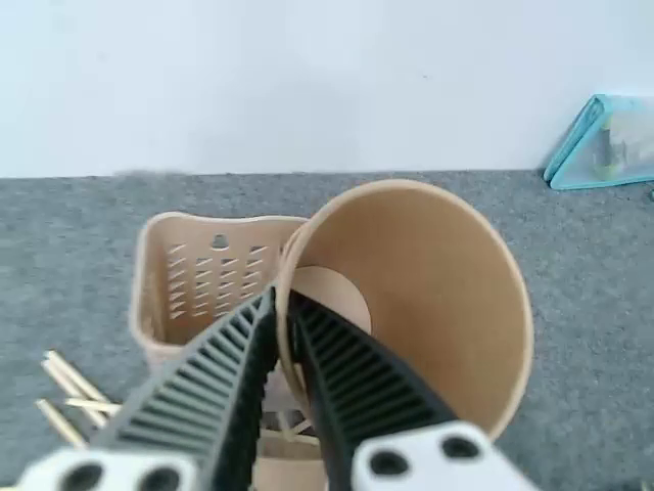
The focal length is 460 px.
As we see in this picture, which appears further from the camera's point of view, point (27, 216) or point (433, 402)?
point (27, 216)

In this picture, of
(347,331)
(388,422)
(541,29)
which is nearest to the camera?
(388,422)

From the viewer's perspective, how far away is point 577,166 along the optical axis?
601 millimetres

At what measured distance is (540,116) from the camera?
555 mm

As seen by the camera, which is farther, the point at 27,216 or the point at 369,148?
the point at 369,148

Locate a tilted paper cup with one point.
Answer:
(429, 297)

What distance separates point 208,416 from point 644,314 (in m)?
0.580

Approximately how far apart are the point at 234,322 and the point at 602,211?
2.021 ft

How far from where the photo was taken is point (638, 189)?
24.93 inches

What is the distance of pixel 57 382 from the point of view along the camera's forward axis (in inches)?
13.97

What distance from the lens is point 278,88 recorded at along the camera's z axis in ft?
1.489

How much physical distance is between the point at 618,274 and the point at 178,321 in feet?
1.627

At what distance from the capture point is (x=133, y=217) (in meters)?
0.455

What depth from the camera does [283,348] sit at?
12.1cm

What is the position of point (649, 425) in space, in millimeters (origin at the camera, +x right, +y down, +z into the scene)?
(320, 174, 455)

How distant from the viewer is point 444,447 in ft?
0.253

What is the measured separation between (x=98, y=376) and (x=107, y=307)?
62 millimetres

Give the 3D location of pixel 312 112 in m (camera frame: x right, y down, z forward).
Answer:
(-0.015, -0.144, 0.485)
